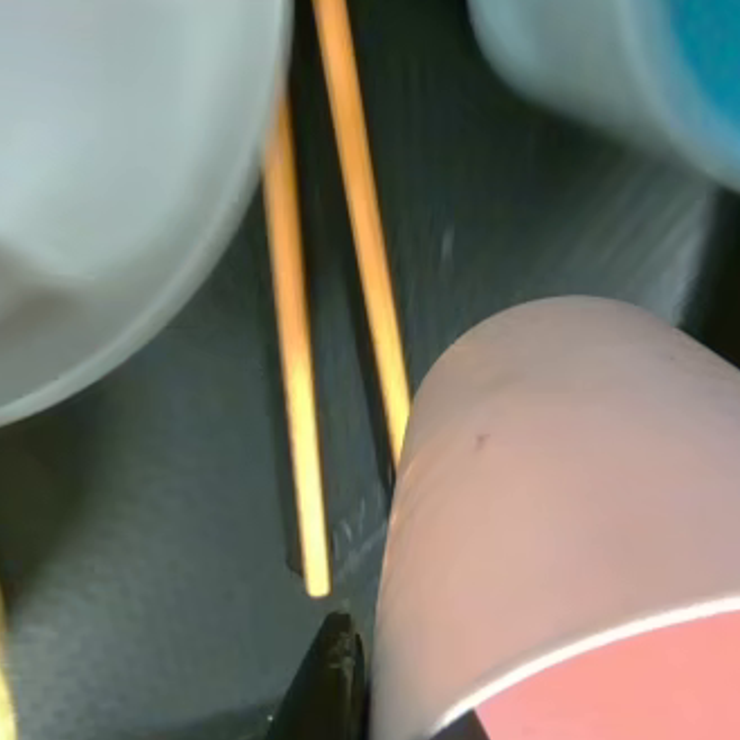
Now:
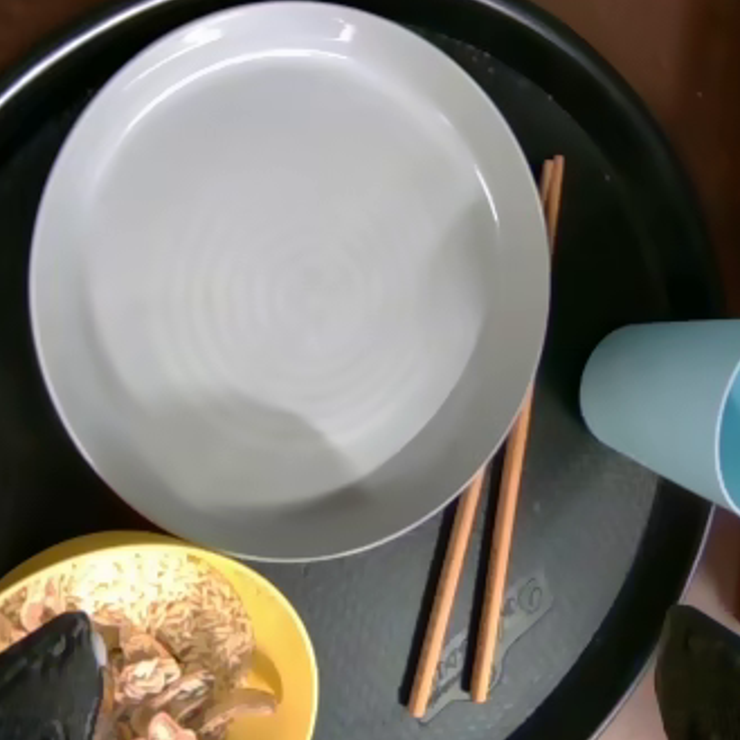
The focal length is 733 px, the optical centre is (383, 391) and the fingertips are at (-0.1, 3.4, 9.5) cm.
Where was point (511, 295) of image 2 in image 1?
out of view
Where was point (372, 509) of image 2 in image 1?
[80, 317]
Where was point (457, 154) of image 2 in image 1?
out of view
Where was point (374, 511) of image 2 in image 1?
[82, 320]
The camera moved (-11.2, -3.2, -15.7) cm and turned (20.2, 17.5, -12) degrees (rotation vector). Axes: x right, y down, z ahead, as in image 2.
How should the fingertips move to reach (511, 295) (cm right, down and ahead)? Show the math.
Match in image 1: out of view, so can't triangulate
Estimated depth ≈ 29.5 cm
Right of the camera = (x - centre x) × depth / focal length = (511 - 383) × 29.5 / 733 = 5.2 cm
Down from the camera = (y - centre y) × depth / focal length = (295 - 391) × 29.5 / 733 = -3.9 cm
From the fingertips = (right, down, depth) - fingertips = (5.2, -3.9, 29.5) - (-0.1, 3.4, 9.5) = (5.3, -7.3, 20.0) cm
Between the fingers? no
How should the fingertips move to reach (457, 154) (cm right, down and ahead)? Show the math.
Match in image 1: out of view, so can't triangulate
Estimated depth ≈ 27.5 cm
Right of the camera = (x - centre x) × depth / focal length = (457 - 383) × 27.5 / 733 = 2.8 cm
Down from the camera = (y - centre y) × depth / focal length = (154 - 391) × 27.5 / 733 = -8.9 cm
From the fingertips = (right, down, depth) - fingertips = (2.8, -8.9, 27.5) - (-0.1, 3.4, 9.5) = (2.9, -12.3, 18.0) cm
Between the fingers? no
